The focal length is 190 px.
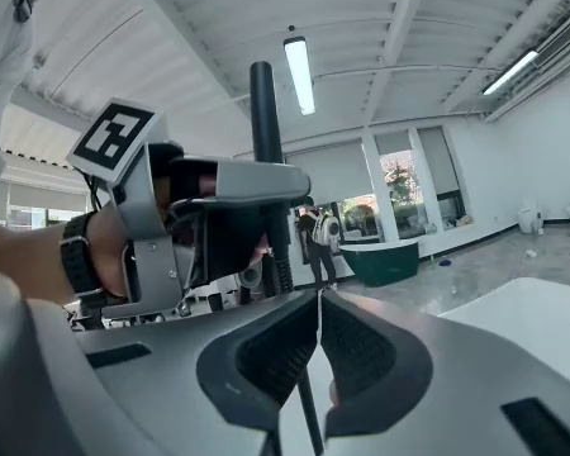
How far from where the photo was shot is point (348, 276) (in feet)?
10.595

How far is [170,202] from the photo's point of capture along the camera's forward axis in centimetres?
13.3

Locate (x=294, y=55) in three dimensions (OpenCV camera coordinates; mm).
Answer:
(21, -1405, 1197)

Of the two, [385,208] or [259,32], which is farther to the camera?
[385,208]

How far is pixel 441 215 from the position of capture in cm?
297.8

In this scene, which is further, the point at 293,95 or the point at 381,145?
the point at 381,145

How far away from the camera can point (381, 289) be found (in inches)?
96.78

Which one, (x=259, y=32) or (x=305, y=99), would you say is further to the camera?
(x=305, y=99)

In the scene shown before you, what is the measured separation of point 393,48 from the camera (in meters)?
1.195

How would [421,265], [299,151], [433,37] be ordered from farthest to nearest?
[299,151] > [421,265] > [433,37]

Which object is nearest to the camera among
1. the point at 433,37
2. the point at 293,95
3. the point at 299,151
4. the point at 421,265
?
the point at 433,37

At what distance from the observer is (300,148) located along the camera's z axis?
131.80 inches

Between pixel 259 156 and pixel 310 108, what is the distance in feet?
7.714

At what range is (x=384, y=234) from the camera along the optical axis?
3.127 metres

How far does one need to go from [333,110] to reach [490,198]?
358.5 cm

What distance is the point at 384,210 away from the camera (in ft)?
10.163

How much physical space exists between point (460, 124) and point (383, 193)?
2.343 m

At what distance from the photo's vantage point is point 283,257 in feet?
0.564

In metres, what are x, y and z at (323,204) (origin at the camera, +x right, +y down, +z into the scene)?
(0.708, -0.426, 3.452)

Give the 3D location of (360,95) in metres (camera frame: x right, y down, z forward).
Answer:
(1.083, -1.983, 2.291)

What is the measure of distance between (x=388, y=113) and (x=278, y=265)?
3751 millimetres

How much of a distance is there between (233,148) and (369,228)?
296.4cm

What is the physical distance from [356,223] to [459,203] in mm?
2234
